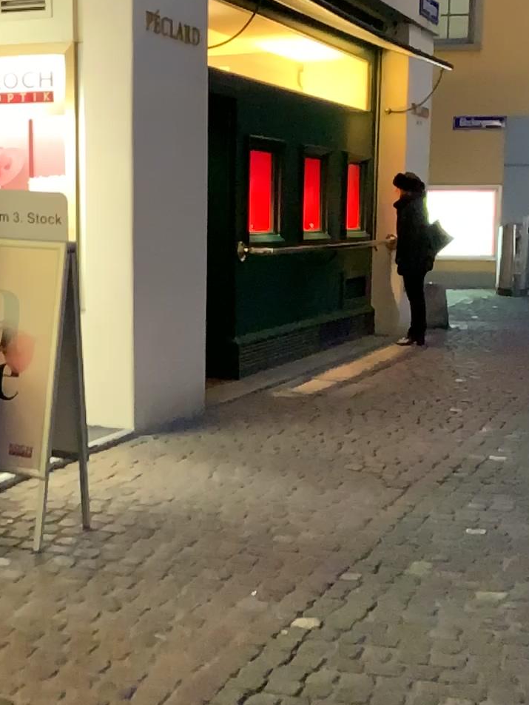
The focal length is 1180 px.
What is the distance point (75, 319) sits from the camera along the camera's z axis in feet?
14.9

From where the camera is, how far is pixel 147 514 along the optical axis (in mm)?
4864

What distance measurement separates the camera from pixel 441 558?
4.33 meters

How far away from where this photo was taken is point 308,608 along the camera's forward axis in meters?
3.84

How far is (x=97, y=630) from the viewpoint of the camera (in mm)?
3584

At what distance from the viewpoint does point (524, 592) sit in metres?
3.93

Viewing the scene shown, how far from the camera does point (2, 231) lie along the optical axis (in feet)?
14.8
